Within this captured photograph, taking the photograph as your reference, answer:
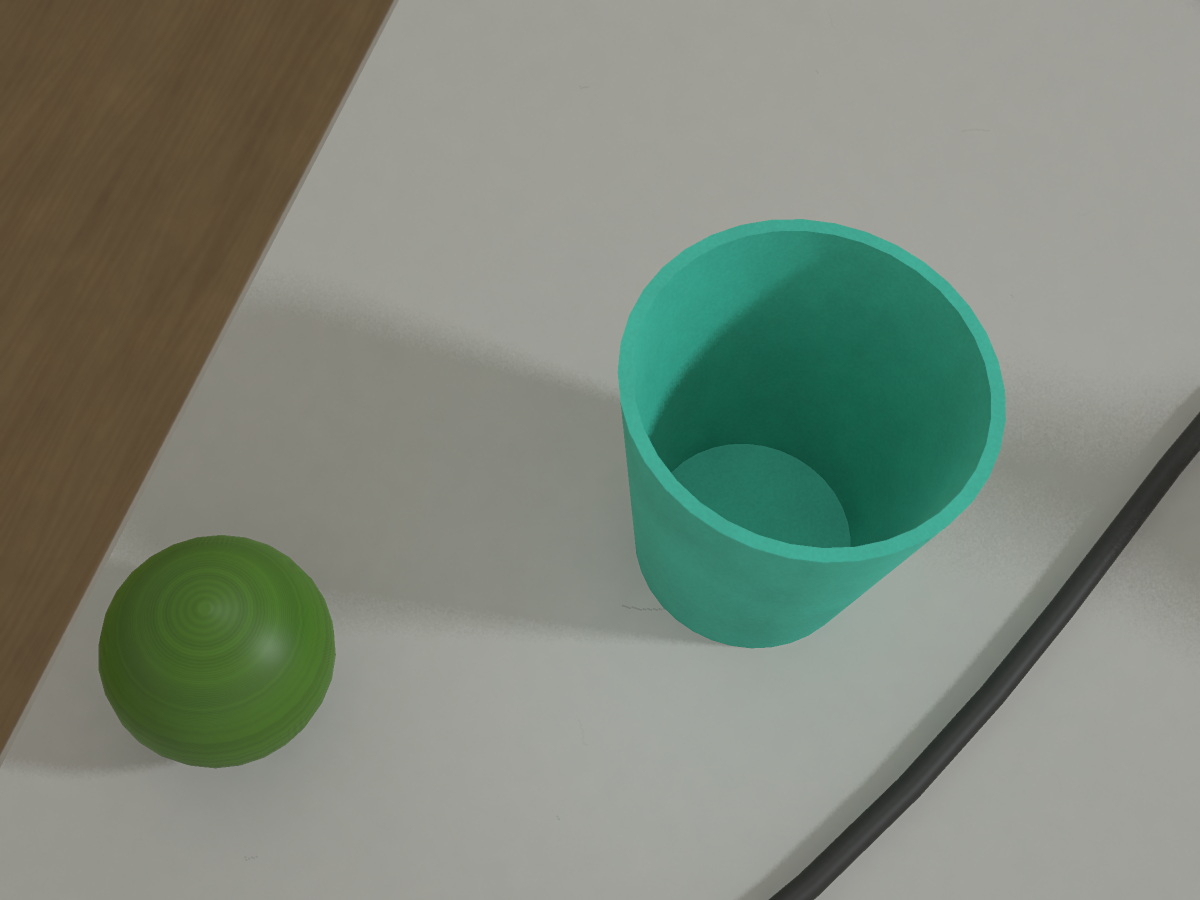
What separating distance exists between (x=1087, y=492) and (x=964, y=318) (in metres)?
0.097

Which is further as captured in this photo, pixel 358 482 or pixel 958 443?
pixel 358 482

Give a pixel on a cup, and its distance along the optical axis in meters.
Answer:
(798, 423), 0.401 meters

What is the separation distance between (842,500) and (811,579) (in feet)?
0.263

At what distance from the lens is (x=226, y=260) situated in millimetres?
1490

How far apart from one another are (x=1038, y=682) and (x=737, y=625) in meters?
0.078

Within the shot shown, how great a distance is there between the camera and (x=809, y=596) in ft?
1.123

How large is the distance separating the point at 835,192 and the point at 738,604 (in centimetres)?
14.8

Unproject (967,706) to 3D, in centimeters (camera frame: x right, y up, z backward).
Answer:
(8.5, -6.0, -38.4)

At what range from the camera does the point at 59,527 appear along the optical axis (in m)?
1.360

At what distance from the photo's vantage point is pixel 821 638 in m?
0.394

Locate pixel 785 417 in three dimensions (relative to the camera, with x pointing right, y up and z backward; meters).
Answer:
(0.045, 0.008, -0.401)

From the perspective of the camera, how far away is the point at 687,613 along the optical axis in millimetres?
381

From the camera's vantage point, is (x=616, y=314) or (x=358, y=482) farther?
(x=616, y=314)

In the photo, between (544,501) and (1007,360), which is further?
(1007,360)

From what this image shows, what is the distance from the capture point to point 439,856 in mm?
363

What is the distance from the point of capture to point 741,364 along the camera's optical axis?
0.385 meters

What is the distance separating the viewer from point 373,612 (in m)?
0.387
